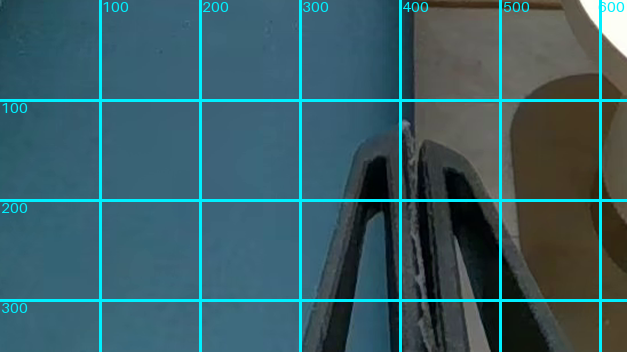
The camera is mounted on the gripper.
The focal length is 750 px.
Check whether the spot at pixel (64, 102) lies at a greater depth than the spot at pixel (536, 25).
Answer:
no
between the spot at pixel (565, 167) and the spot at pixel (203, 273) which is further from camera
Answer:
the spot at pixel (565, 167)
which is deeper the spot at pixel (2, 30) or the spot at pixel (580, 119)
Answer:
the spot at pixel (580, 119)
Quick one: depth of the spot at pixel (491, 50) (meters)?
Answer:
1.63 m
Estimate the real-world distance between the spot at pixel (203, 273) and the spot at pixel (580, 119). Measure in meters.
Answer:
1.02 m
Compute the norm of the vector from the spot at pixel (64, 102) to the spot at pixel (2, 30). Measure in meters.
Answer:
0.19 m
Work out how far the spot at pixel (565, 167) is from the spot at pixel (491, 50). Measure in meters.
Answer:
0.38 m
